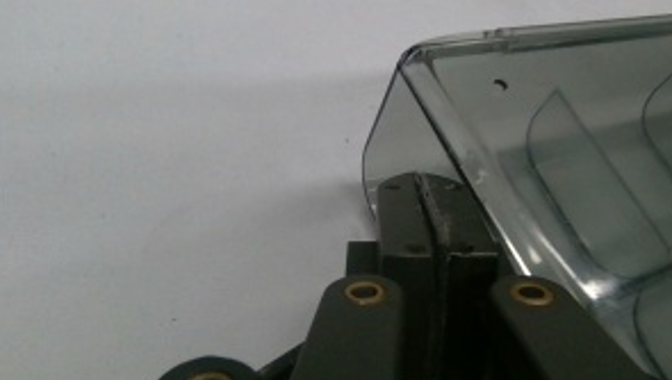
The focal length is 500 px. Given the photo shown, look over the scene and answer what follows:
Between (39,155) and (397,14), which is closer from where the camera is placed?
(39,155)

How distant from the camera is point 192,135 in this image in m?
0.15

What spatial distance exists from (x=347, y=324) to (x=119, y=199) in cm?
9.1

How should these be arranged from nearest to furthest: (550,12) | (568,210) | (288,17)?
(568,210), (288,17), (550,12)

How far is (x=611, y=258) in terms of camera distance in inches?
5.88

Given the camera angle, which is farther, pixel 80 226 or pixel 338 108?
pixel 338 108

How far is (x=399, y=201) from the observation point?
0.09 metres

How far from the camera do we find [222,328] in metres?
0.12

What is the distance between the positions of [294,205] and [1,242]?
7.0cm

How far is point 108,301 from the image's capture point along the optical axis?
0.12 meters

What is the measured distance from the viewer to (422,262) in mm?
74

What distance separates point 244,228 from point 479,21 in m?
0.14

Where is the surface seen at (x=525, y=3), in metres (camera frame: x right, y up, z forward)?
(0.087, 0.086, 0.224)

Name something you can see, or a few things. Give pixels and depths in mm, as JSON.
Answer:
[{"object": "box wall", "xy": [420, 142], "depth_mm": 104}]

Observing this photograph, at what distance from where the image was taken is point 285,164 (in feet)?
0.48

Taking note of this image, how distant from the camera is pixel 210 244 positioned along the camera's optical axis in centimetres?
12.9

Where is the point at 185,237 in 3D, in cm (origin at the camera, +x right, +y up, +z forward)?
(-3.8, -1.2, 12.8)

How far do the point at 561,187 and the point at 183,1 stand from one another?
0.471 ft
